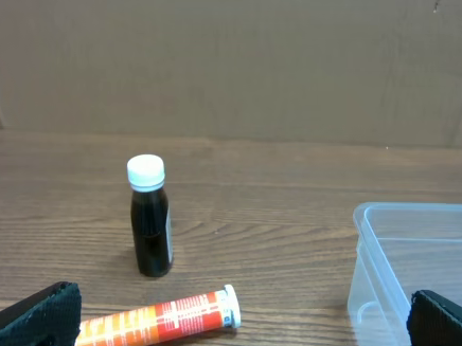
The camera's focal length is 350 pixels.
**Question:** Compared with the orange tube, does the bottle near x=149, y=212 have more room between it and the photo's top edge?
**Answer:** no

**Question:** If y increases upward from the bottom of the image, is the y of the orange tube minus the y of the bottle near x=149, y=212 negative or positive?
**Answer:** negative

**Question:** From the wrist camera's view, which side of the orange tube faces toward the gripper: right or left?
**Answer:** right

